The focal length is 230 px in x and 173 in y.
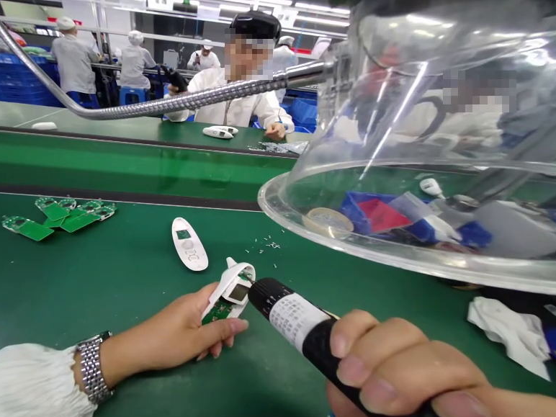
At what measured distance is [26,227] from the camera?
0.790 ft

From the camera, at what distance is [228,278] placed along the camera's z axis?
9.30 inches

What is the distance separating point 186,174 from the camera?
846 mm

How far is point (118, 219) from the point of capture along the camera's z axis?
0.32 metres

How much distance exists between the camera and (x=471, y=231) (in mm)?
522

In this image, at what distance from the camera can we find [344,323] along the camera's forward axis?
152 millimetres

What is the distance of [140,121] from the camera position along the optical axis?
0.78 m

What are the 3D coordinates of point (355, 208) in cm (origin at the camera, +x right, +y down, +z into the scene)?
(13.0, -0.2, 47.8)

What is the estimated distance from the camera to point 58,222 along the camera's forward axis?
26.5 centimetres

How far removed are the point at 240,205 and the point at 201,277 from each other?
0.48 meters

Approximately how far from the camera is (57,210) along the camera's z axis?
0.28 m

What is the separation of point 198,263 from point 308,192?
1.835ft

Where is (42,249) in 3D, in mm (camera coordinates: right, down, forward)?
(-323, 83, 240)

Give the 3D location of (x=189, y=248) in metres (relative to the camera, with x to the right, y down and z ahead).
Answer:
(-0.133, 0.084, 0.332)

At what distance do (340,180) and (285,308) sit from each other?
724mm
